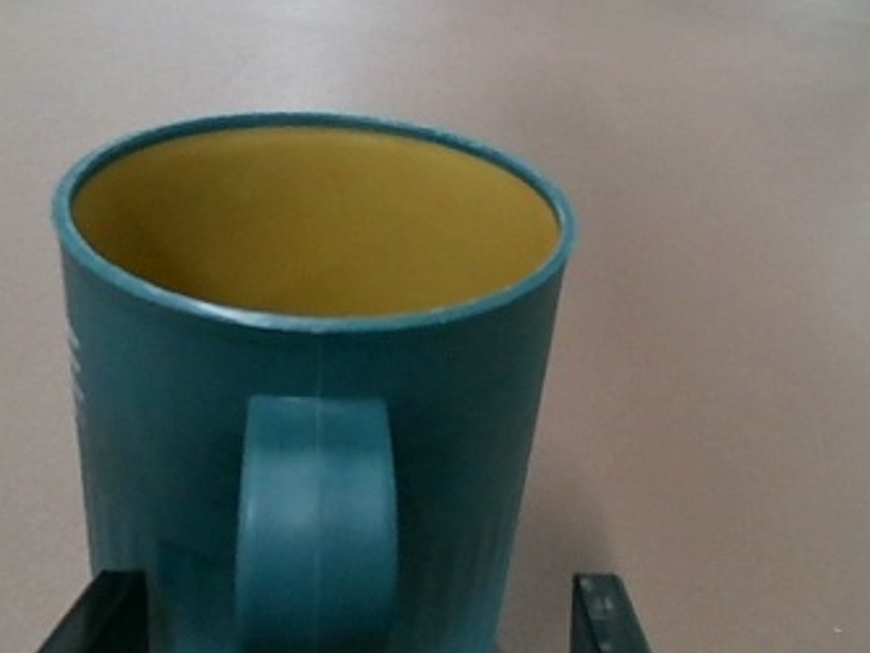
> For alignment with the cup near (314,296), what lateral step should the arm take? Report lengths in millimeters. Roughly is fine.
Left: 12 millimetres.
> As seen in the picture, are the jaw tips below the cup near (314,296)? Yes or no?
Yes.
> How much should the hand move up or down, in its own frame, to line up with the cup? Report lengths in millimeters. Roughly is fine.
Up: 45 millimetres.
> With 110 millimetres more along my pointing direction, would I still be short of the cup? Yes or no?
No.
